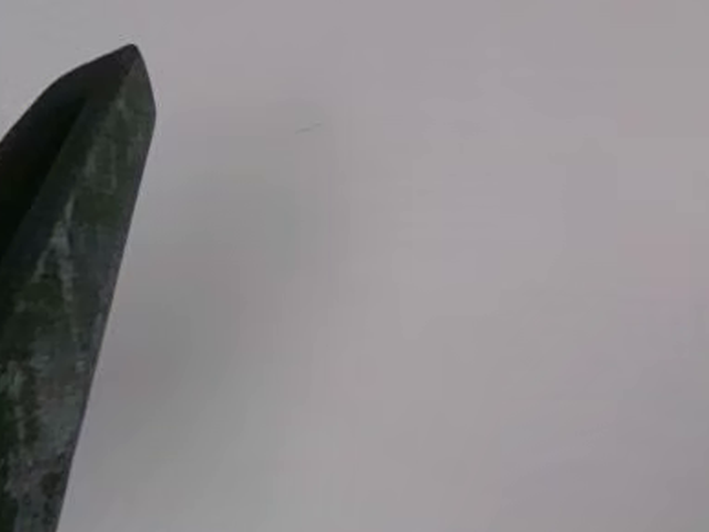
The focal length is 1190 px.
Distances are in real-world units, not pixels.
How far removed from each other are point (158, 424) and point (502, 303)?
0.313 ft

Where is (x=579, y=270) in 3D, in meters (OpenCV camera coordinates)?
(0.061, 0.001, 0.316)

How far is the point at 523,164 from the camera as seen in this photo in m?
0.32

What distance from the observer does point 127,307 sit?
12.94 inches

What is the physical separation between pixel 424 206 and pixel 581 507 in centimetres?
8.9

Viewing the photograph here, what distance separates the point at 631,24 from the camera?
0.33 m

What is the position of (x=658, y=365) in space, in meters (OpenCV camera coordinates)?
(0.081, 0.026, 0.310)

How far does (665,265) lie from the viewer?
314 millimetres

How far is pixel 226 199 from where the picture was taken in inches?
12.99

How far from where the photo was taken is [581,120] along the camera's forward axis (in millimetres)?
322

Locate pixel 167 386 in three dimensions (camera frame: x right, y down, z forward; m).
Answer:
(-0.048, 0.030, 0.324)

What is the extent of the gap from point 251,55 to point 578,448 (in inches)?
5.51

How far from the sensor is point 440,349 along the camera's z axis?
0.32m

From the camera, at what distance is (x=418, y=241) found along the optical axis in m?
0.32

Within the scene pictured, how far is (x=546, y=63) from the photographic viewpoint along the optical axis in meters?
0.33
